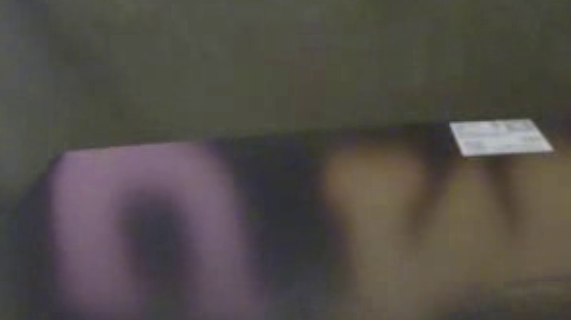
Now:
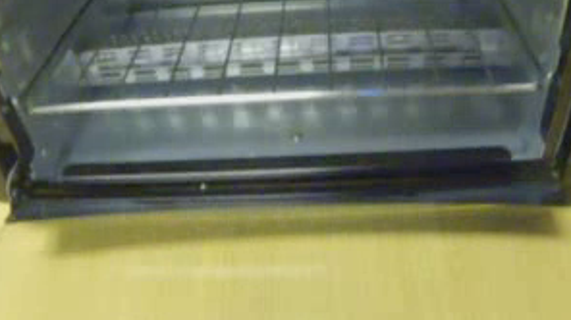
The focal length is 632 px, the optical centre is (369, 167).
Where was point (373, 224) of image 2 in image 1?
out of view
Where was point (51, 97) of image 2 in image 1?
out of view
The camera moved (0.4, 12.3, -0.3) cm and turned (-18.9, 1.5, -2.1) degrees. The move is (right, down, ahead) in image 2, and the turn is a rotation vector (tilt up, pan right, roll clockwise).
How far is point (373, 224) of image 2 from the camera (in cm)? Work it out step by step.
In image 1: out of view, so can't triangulate
Depth by eye ≈ 31.2 cm
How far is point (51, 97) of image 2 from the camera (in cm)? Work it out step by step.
In image 1: out of view, so can't triangulate
Depth by eye ≈ 29.8 cm
